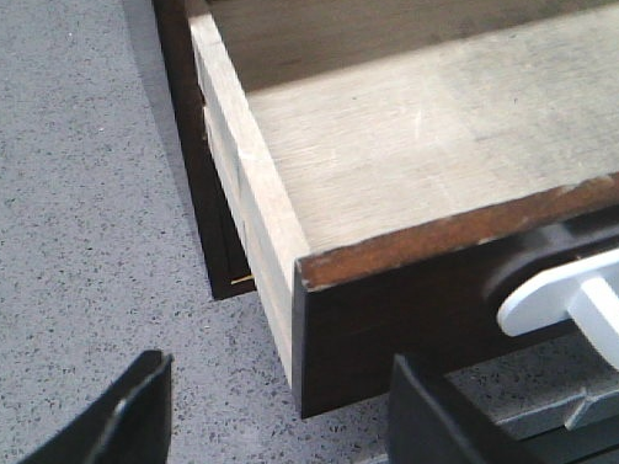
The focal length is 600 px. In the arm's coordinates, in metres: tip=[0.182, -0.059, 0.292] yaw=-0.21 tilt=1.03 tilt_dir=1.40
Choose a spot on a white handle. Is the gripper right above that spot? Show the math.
White handle: pixel (590, 303)
Going straight down, the gripper lands: below the picture
Error right in the picture ≈ 0.080 m
Error up in the picture ≈ 0.037 m
Picture right, in the arm's axes = (cos(yaw), sin(yaw)) = (cos(-0.21), sin(-0.21)) = (0.978, -0.208)
Picture up, in the arm's axes = (-sin(yaw), cos(yaw)) = (0.208, 0.978)
Move = error right * picture right + error up * picture up = 0.080 * (0.978, -0.208) + 0.037 * (0.208, 0.978) = (0.086, 0.020) m
New position = tip + move = (0.182, -0.059) + (0.086, 0.020) = (0.268, -0.039) m
Distance to move = sqrt(0.086^2 + 0.020^2) = 0.088 m
Lined up (within 0.02 m)? 0.088 >= 0.02, so no
